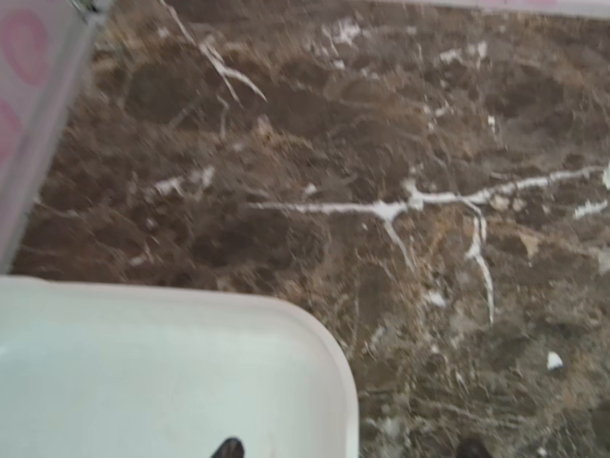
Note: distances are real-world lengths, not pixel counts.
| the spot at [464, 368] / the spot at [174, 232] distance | 9 inches. |
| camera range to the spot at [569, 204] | 10 inches. |
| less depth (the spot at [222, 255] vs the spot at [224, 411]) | The spot at [224, 411]. |
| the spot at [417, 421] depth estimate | 8 inches. |
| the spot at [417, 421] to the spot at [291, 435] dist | 3 inches. |
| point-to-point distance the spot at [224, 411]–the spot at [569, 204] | 11 inches. |
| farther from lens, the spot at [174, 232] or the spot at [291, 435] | The spot at [174, 232]. |
